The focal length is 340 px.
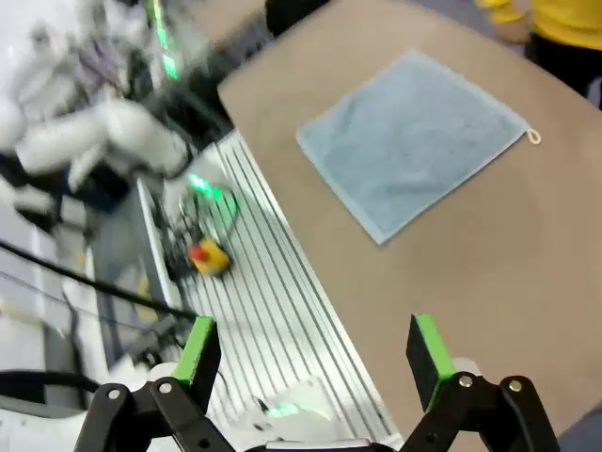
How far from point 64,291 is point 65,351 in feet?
0.917

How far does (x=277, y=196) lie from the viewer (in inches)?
27.18

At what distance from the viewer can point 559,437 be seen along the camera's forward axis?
0.298m

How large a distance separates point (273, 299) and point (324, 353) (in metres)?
0.177

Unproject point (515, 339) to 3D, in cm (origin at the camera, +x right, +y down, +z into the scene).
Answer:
(28.8, 14.7, 38.4)

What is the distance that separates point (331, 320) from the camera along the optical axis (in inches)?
26.39

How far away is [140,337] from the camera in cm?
86.2

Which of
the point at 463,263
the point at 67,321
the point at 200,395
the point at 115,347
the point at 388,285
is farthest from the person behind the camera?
the point at 67,321

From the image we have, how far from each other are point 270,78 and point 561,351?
91.8 centimetres

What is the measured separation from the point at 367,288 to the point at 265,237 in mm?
377

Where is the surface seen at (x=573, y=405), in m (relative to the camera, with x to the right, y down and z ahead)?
(0.357, 0.231, 0.305)

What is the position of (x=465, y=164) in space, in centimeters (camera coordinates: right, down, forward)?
(26.8, -10.9, 51.7)

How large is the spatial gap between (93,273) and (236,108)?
0.829 m

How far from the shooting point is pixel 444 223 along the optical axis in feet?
1.638

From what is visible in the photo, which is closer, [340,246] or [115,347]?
[340,246]

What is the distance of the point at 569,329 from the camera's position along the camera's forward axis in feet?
1.142

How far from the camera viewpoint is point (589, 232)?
37.3 cm

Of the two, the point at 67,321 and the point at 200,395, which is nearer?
the point at 200,395

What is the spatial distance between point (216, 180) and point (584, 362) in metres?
0.992

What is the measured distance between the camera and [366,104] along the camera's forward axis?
0.677m

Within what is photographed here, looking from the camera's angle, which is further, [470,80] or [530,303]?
[470,80]

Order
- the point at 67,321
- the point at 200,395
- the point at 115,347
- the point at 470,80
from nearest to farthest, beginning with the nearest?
the point at 200,395
the point at 470,80
the point at 115,347
the point at 67,321

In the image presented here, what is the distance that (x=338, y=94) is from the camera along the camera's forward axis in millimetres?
731
